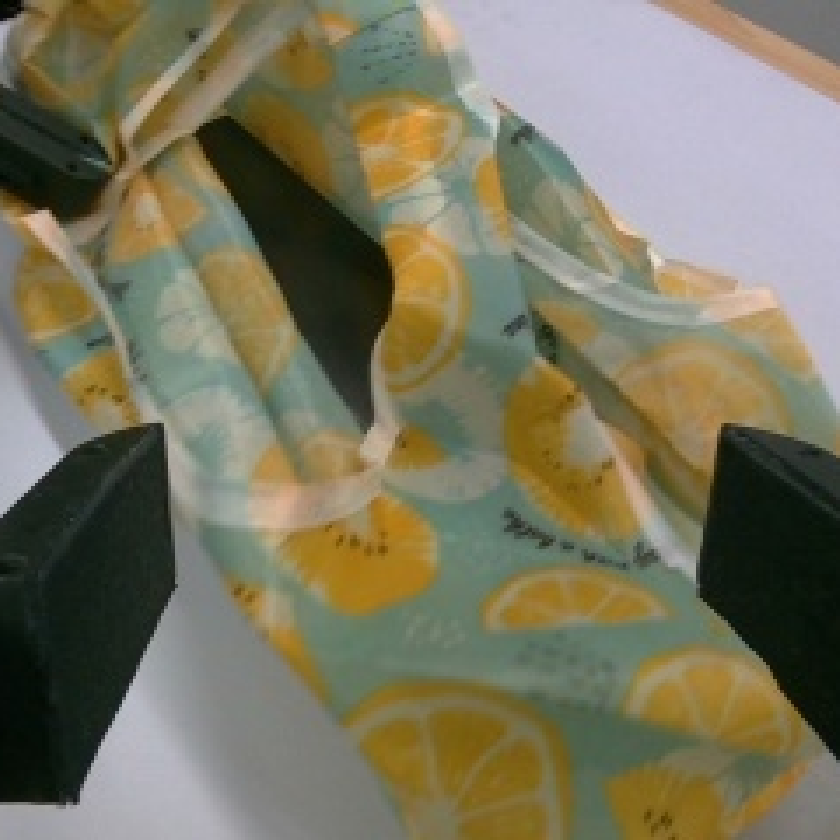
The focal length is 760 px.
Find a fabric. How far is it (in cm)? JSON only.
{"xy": [453, 544], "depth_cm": 17.6}
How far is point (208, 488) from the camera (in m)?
0.187
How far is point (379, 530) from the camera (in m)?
0.179
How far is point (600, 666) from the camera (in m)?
0.160
